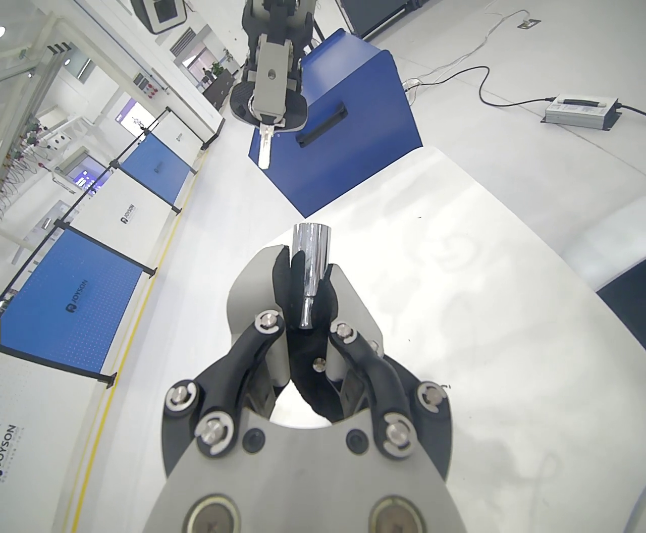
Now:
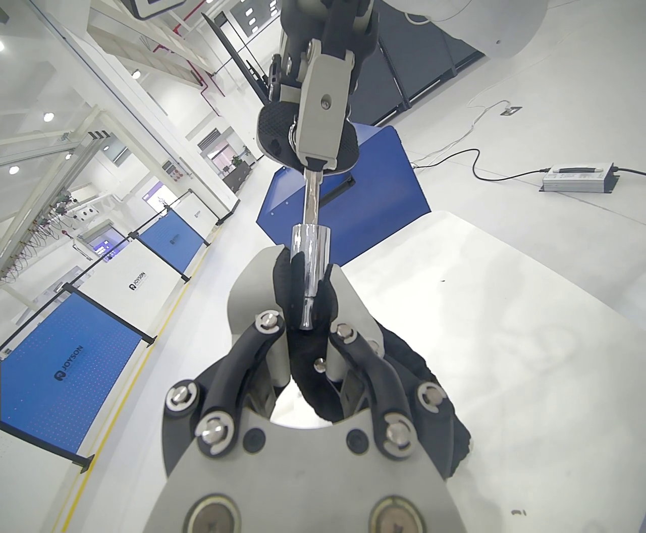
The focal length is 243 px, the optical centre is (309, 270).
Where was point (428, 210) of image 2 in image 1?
[419, 144]
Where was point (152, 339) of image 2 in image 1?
[153, 271]
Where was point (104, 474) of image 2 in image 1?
[128, 388]
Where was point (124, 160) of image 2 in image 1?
[89, 75]
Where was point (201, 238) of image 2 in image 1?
[186, 165]
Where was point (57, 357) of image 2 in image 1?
[64, 292]
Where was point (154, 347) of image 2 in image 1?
[156, 278]
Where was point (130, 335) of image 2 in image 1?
[131, 267]
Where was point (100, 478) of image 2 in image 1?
[125, 392]
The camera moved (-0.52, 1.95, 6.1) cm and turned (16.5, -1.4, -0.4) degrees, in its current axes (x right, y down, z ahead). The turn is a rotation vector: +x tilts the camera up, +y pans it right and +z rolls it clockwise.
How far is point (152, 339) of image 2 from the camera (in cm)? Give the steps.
Same point in image 1: (153, 271)
Lens distortion: small
With the camera's turn undone = (153, 271) rotated by (-16.5, 1.4, 0.4) degrees = (155, 341)
Parallax in x = 155 − 152 = 3 px, too small to triangulate
Depth by eye ≈ 312.2 cm
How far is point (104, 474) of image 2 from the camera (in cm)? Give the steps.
Same point in image 1: (128, 388)
Lens distortion: too large to triangulate
Depth by eye ≈ 167.3 cm
